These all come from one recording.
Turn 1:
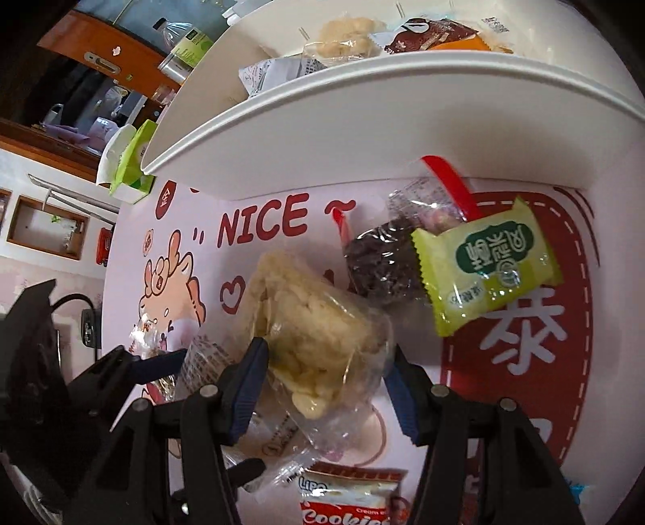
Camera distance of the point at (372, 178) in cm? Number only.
13.8

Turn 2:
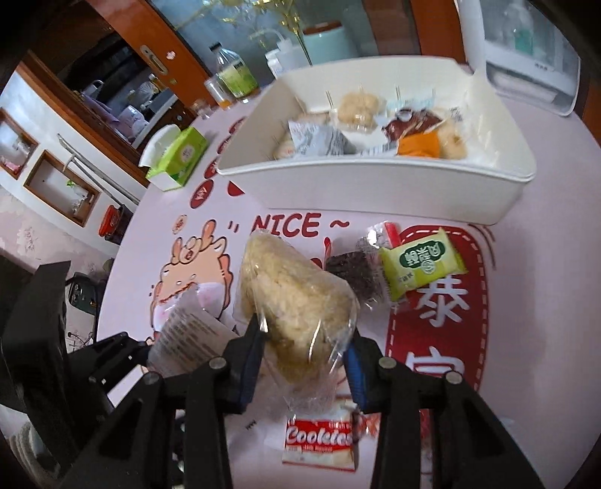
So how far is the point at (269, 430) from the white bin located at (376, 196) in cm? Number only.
25.2

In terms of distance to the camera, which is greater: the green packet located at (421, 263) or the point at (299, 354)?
green packet located at (421, 263)

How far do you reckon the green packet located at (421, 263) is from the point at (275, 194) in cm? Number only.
16.6

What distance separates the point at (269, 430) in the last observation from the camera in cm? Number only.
18.2

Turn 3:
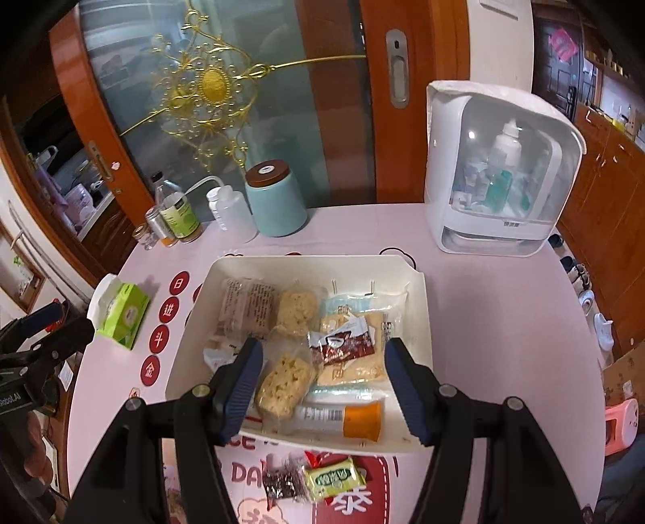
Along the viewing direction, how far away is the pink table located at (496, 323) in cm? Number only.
32.1

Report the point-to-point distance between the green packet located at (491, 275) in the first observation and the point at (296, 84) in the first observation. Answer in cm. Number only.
10.9

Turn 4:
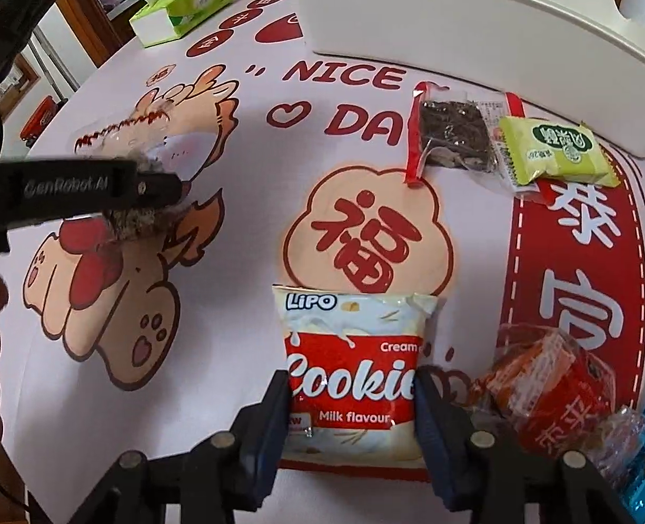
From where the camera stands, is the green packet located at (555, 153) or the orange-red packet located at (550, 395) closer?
orange-red packet

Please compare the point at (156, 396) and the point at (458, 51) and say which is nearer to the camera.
point at (156, 396)

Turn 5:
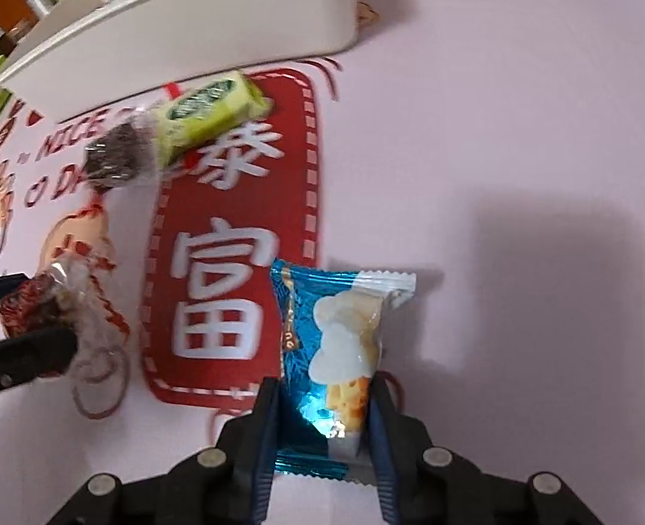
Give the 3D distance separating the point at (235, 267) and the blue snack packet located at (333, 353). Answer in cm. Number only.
8.3

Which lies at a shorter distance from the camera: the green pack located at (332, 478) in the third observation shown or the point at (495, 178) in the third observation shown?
green pack located at (332, 478) in the third observation shown

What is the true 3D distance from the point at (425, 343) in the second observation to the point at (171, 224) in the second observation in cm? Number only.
43.6

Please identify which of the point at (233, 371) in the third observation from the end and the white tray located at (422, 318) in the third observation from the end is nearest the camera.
point at (233, 371) in the third observation from the end

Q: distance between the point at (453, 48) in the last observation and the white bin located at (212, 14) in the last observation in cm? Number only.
15.6

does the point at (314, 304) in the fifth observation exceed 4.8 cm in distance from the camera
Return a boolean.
true

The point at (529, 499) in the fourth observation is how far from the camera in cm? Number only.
5.0

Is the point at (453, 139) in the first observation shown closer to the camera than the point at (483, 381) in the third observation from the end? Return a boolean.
true

